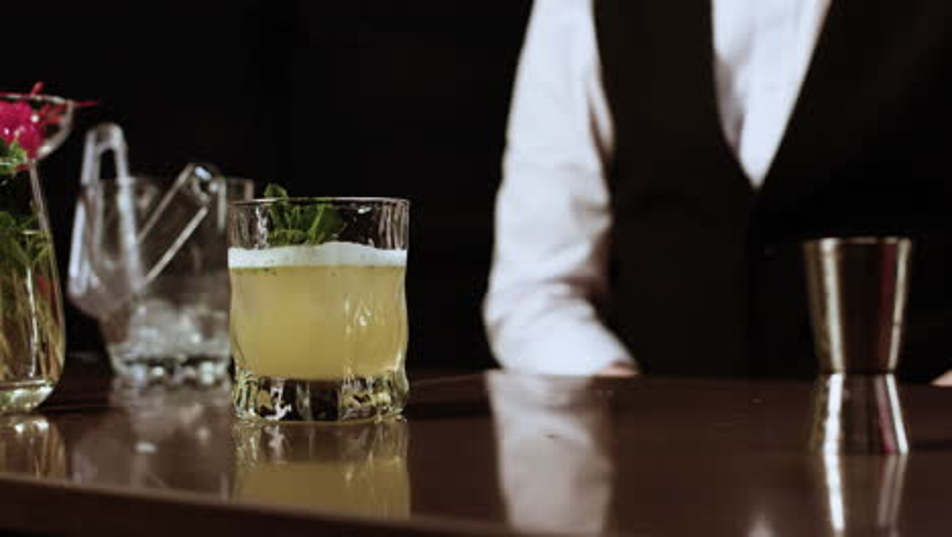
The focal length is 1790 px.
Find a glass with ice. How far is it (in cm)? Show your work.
Position in the image: (318, 308)
Edges: (318, 200), (320, 420)
Span in the image = √((320 − 318)² + (420 − 200)²) = 220 px
True span ≈ 10.1 cm
Depth = focal length × true span / span in the image = 1790 × 10.1 / 220 = 82.2 cm
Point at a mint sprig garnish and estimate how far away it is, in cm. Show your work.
Position in the image: (300, 220)
Edges: (269, 212), (340, 230)
Span in the image = √((340 − 269)² + (230 − 212)²) = 73 px
True span ≈ 3.3 cm
Depth = focal length × true span / span in the image = 1790 × 3.3 / 73 = 80.9 cm
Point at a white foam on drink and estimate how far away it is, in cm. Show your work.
Position in the image: (316, 257)
Edges: (228, 257), (405, 255)
Span in the image = √((405 − 228)² + (257 − 255)²) = 177 px
True span ≈ 8.1 cm
Depth = focal length × true span / span in the image = 1790 × 8.1 / 177 = 81.9 cm
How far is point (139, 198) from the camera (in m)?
1.153
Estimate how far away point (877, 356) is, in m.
0.701
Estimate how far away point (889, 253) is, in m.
0.685
